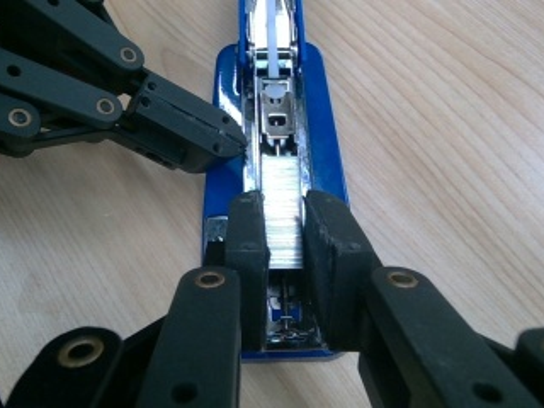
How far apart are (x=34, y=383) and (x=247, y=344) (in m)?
0.040

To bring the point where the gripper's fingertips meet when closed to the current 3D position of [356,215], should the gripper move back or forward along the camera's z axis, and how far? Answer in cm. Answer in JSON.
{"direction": "forward", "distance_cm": 4.1}

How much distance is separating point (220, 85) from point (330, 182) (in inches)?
2.51

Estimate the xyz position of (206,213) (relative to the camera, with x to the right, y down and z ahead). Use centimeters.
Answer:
(-2.5, 0.4, 13.8)

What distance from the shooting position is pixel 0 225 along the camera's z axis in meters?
0.145

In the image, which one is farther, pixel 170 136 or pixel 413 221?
pixel 413 221

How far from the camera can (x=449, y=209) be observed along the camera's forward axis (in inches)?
6.15

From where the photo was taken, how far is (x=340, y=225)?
8.4 cm

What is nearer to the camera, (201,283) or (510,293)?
(201,283)

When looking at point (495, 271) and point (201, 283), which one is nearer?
point (201, 283)

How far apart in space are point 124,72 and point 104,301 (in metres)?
0.084

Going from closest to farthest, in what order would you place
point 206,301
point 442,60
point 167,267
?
point 206,301 < point 167,267 < point 442,60

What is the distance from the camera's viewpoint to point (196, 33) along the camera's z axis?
0.182m

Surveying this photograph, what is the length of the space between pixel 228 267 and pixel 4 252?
0.119 m

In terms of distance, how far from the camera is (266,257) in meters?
0.077

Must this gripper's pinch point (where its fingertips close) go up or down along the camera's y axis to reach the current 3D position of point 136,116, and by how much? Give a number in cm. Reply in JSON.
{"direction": "up", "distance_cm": 3.3}

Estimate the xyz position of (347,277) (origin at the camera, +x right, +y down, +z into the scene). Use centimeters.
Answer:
(1.5, 1.5, 7.6)

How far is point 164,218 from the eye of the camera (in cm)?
14.9

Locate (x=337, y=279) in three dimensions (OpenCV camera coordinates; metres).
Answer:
(0.013, 0.015, 0.076)

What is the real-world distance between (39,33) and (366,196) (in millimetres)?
128

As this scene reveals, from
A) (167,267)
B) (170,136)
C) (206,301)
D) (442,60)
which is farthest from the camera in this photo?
(442,60)

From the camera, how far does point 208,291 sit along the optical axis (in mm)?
66

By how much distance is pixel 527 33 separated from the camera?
0.625 ft

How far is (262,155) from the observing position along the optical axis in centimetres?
11.0

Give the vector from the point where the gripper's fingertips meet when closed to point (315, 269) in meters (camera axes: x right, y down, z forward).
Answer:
(0.007, 0.009, -0.026)

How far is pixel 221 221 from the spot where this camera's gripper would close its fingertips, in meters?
0.020

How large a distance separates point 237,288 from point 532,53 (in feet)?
0.658
